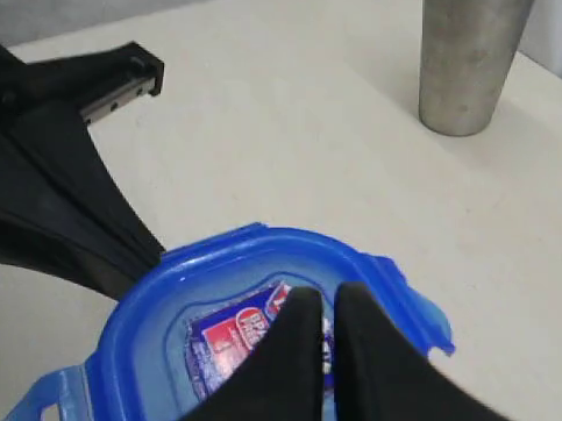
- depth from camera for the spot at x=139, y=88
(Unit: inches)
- 9.3 in.
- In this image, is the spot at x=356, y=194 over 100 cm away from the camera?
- No.
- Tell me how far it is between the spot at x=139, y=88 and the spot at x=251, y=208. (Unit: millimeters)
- 211 mm.
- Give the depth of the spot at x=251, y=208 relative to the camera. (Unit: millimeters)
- 438 mm.
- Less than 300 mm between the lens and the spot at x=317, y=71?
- No.
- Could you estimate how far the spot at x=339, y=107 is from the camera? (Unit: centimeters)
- 52.7 cm.
